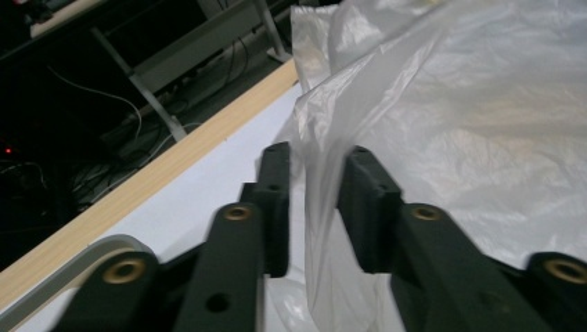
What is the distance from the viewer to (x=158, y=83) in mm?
1536

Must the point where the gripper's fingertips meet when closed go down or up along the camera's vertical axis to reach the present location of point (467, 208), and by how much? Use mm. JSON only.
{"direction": "down", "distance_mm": 24}

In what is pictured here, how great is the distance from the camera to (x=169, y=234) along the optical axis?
309mm

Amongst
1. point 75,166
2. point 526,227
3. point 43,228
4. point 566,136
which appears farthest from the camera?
point 75,166

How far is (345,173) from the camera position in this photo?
0.337ft

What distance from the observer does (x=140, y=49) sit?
147.8 centimetres

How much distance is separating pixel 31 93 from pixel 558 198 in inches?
62.88

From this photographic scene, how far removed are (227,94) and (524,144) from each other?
1626 mm

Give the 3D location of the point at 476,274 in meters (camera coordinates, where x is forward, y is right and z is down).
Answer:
(0.054, 0.033, 0.020)

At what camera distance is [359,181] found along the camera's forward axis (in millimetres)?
88

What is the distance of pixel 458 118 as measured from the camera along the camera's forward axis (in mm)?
245

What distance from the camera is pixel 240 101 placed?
0.440m

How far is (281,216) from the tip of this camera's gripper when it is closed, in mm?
34

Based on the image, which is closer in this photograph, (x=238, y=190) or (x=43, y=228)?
(x=238, y=190)

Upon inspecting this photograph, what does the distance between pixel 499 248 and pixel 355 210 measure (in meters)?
0.163

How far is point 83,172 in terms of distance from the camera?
66.29 inches

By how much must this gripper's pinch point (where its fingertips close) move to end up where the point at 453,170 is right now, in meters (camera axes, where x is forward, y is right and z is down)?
(0.114, 0.112, -0.003)

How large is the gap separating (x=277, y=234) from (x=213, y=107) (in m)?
1.689

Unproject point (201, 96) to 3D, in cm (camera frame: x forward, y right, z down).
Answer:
(179.7, -54.6, -41.7)

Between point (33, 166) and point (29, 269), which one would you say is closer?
point (29, 269)

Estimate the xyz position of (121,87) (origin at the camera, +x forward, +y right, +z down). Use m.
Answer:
(1.488, -0.856, -0.389)

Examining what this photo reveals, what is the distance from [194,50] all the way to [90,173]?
89.8 cm

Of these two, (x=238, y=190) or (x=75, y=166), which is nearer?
(x=238, y=190)

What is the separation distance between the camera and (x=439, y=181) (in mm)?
225

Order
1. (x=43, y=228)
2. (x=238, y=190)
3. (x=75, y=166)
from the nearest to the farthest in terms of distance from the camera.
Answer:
(x=238, y=190)
(x=43, y=228)
(x=75, y=166)

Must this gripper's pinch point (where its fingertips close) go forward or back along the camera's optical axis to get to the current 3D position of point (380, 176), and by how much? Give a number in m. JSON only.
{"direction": "back", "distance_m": 0.027}

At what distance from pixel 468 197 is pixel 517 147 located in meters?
0.058
